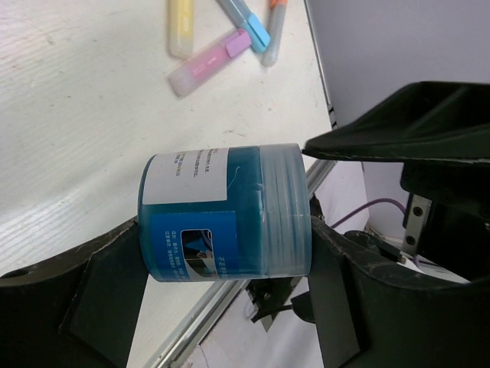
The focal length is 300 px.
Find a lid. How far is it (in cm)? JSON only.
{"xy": [285, 211], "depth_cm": 11.9}
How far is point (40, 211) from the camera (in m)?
0.219
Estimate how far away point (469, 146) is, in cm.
10.9
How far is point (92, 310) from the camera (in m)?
0.087
